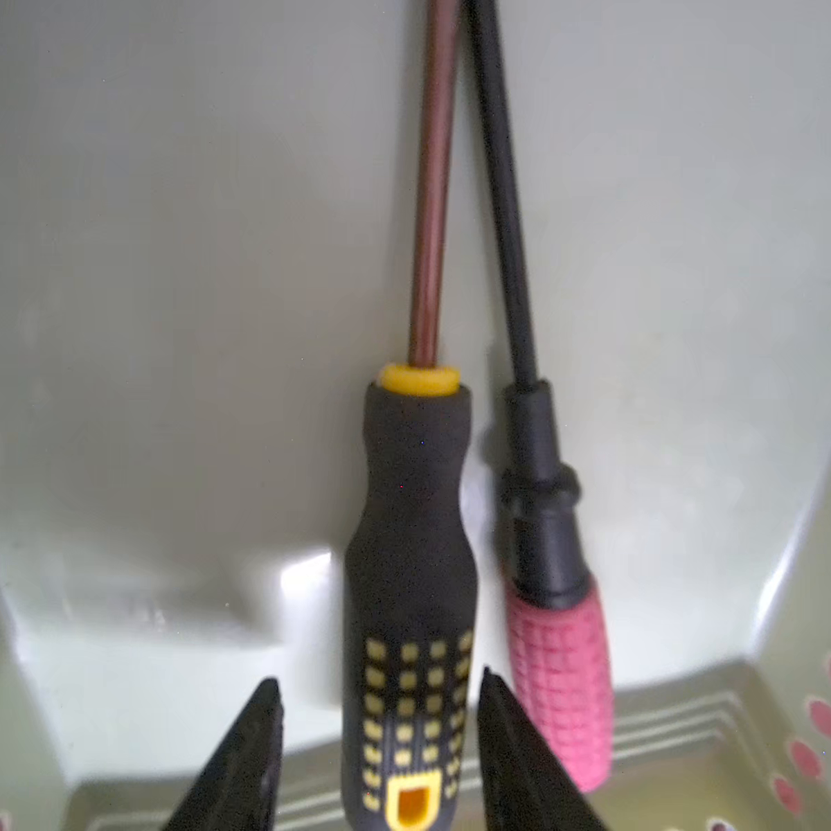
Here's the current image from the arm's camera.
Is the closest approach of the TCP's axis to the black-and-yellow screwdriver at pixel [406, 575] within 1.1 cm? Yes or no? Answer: no
